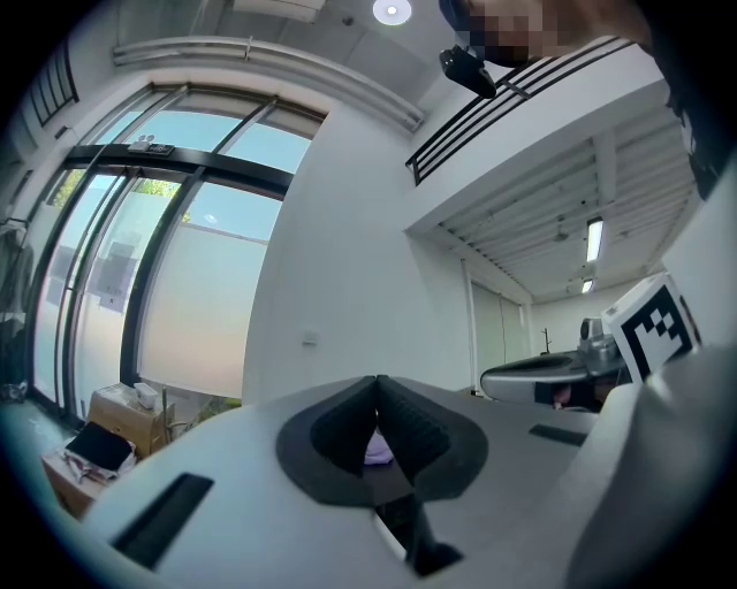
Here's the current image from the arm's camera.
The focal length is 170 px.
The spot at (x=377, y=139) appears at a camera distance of 1980 mm.
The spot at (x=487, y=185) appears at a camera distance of 1072 mm.
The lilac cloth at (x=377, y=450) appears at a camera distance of 415 mm.
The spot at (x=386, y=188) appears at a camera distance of 1773 mm.
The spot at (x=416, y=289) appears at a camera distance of 1645 mm.
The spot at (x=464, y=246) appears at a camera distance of 2324 mm.
